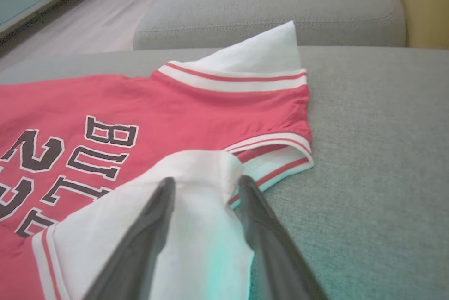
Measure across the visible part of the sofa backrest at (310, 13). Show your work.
Physical size ≈ 51.1 cm
Edges: (145, 15), (404, 12)
Size in pixels = √((404 - 145)² + (15 - 12)²) = 259 px
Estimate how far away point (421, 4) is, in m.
0.35
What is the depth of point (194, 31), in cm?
45.9
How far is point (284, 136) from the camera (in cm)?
15.1
